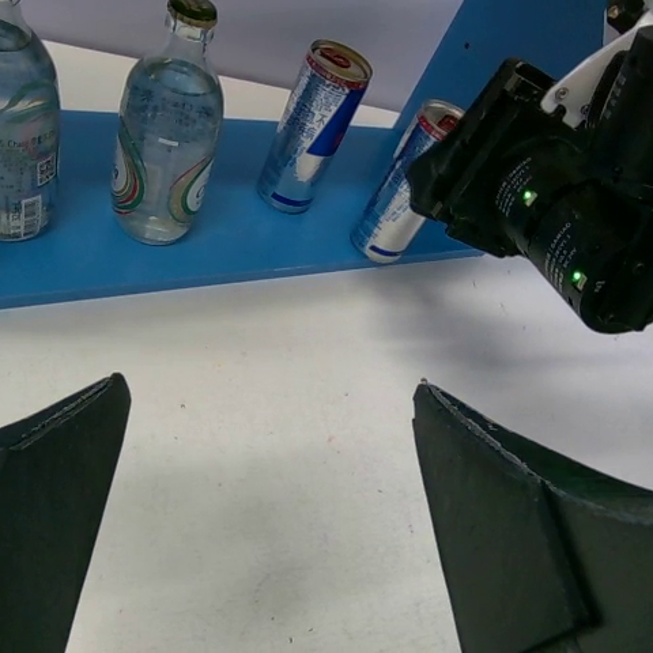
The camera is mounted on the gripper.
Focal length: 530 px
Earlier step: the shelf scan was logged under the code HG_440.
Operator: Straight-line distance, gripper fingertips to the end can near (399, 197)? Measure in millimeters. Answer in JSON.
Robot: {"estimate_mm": 325}
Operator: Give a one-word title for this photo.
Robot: Drinks
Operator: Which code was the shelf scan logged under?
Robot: HG_440
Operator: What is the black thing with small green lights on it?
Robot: part of a robot arm
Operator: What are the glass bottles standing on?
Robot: a blue shelf
